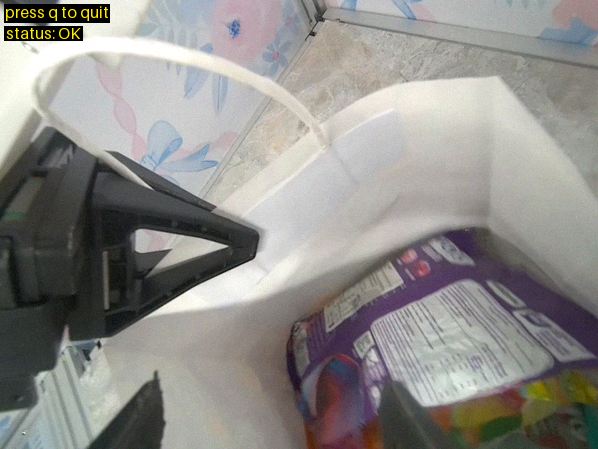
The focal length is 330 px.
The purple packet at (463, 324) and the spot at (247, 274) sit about 117 millimeters from each other.
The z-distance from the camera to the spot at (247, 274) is 183 millimeters.
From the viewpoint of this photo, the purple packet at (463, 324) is 182 millimeters away.
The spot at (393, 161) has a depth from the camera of 162 millimeters.
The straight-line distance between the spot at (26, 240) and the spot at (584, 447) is 301 millimeters.
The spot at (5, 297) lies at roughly 87 millimeters from the camera.
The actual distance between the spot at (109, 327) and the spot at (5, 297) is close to 54 millimeters.
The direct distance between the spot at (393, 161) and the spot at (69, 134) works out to 135 millimeters.
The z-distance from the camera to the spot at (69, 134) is 106 millimeters.
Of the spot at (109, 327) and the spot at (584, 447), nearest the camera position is the spot at (109, 327).
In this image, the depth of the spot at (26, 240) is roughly 87 millimeters.
